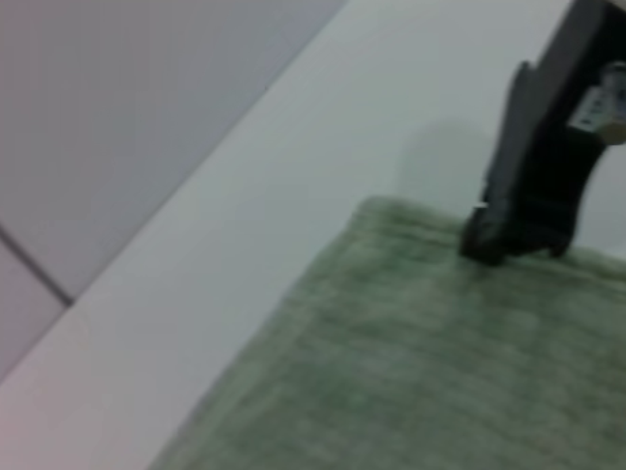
Q1. Quick one: pixel (436, 414) or the point seen at (80, 78), which is farther out from the camera?
A1. the point seen at (80, 78)

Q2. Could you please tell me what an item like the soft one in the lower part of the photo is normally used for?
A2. It looks like a towel or cloth, which is normally used for drying or wiping things.

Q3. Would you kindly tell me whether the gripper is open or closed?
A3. It appears closed, or nearly so.

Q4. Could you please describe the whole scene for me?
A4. A grey-green piece of fabric, which looks like a towel or cloth, lies across a plain white surface. A black gripper reaches in from the upper right and meets the fabric near its edge. A grey area with a thin dark seam is at the upper left, and the whole picture is rather blurry.

